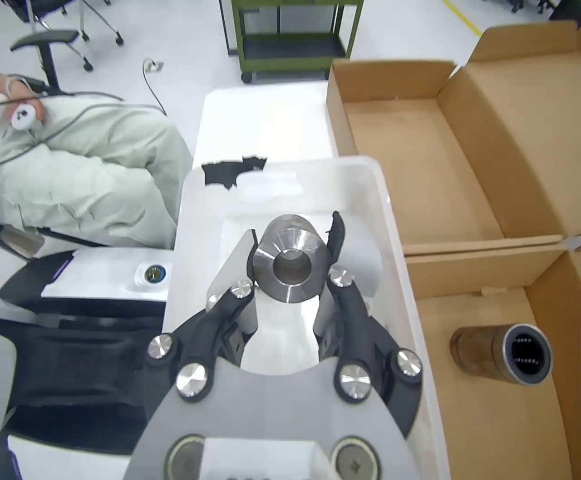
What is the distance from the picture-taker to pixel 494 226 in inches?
10.60

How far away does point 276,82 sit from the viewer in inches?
53.97

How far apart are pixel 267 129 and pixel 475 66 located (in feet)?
1.147

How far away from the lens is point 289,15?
48.42 inches

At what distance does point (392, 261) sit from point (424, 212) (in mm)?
156

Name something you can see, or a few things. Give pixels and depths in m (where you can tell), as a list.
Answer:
- shiny steel sleeve (290, 273): 0.111 m
- clear plastic bin (390, 227)

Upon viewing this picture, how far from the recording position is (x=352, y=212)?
0.272 m

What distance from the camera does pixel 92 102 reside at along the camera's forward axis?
1.662 feet

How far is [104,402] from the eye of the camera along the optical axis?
0.466m

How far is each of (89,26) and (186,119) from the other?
196.0 cm

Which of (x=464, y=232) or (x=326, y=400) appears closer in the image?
(x=326, y=400)

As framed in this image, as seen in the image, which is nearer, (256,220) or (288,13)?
(256,220)

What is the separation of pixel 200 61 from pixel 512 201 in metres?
1.914

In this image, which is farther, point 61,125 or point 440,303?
point 61,125

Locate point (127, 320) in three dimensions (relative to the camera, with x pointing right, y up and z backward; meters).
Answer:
(-0.422, -0.248, -0.576)

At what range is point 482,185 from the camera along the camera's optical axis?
0.955ft

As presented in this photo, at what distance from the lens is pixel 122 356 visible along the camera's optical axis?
1.699 feet

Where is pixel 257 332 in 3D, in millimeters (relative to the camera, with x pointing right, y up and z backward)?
(-28, -116, -243)
